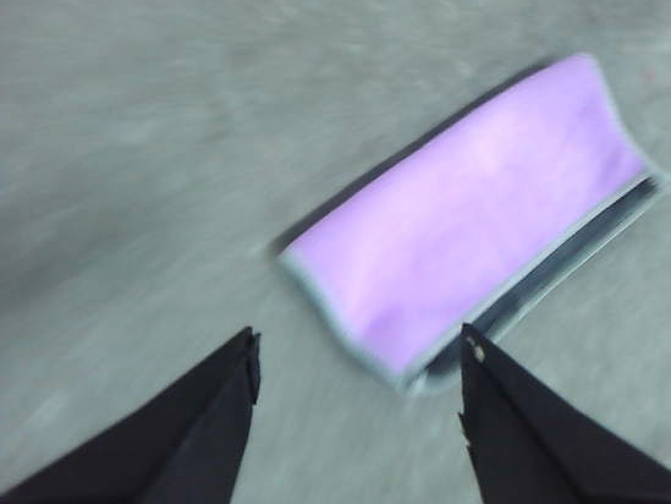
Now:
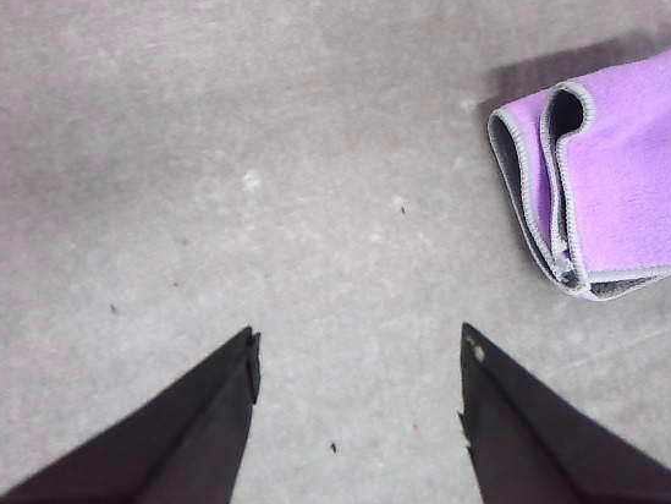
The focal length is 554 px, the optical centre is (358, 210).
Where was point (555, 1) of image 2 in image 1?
[312, 122]
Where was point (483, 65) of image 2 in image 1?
[260, 208]
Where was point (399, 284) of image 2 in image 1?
hidden
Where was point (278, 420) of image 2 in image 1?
out of view
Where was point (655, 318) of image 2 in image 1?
hidden
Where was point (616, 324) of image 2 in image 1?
hidden
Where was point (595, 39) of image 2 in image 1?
[361, 143]
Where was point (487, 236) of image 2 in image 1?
[315, 368]
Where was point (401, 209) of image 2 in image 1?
hidden
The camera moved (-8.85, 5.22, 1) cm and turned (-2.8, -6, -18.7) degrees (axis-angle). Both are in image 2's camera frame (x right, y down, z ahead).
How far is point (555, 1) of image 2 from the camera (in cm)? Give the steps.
Same point in image 1: (312, 122)
Lens distortion: small
With the camera's turn undone = (312, 122) rotated by (2.8, 6, 18.7) degrees = (404, 94)
Parallax in x = 404 - 555 = -151 px
Pixels from centre = 404 - 358 = 46 px
Depth = (focal length · move right - pixels from centre · move ahead) / parallax = (554 · (-8.85) - 46 · 1) / (-151) = (-4902.9 - 46) / (-151) = -4948.9 / (-151) = 32.8 cm
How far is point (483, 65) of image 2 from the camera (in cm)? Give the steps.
Same point in image 1: (260, 208)
Lens distortion: small
With the camera's turn undone = (260, 208) rotated by (2.8, 6, 18.7) degrees = (328, 160)
Parallax in x = 328 - 483 = -155 px
Pixels from centre = 328 - 358 = -30 px
Depth = (focal length · move right - pixels from centre · move ahead) / parallax = (554 · (-8.85) - (-30) · 1) / (-155) = (-4902.9 - (-30)) / (-155) = -4872.9 / (-155) = 31.4 cm
